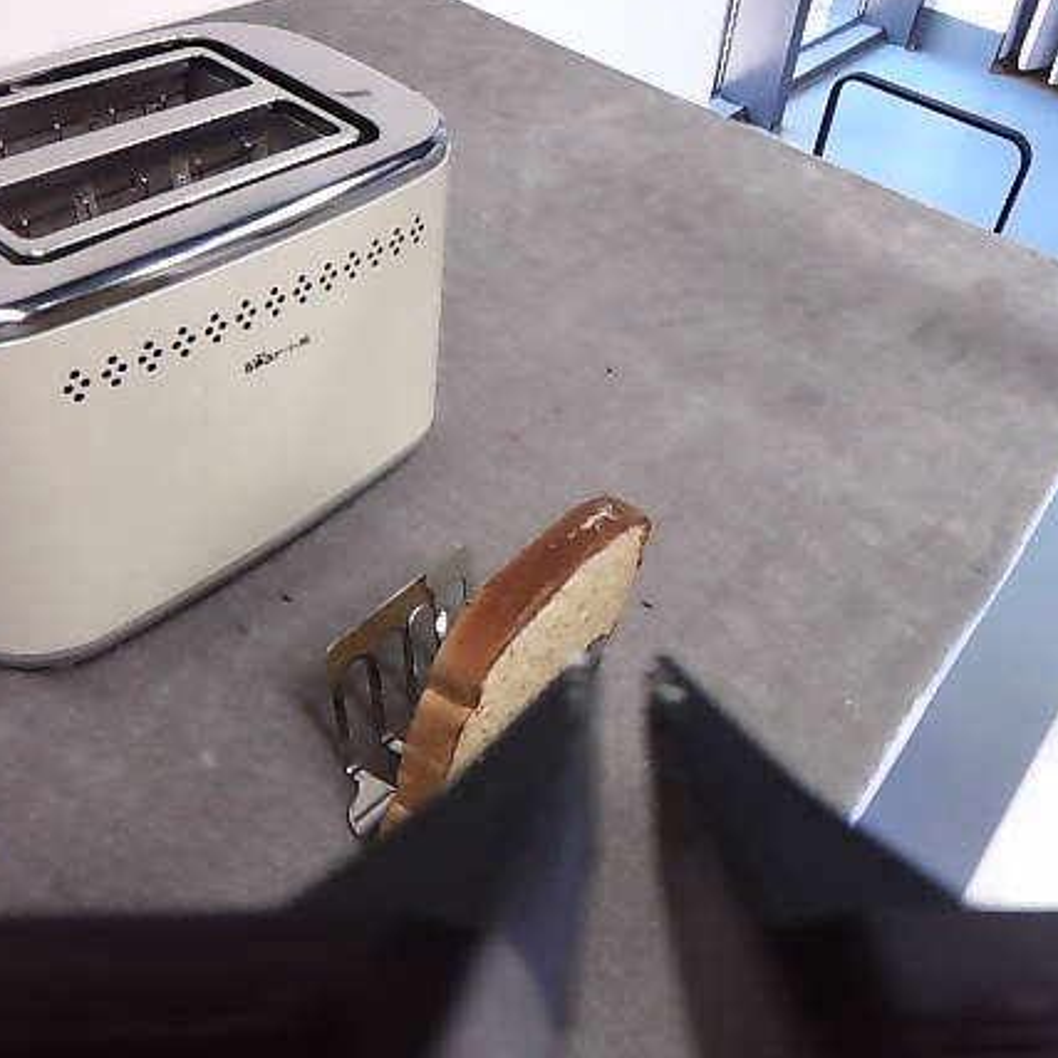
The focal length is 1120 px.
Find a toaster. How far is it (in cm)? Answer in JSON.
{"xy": [137, 345], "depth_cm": 37.9}
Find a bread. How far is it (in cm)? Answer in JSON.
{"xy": [536, 628], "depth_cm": 33.3}
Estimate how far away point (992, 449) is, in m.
0.675
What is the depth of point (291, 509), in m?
0.499
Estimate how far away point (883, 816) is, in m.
0.494
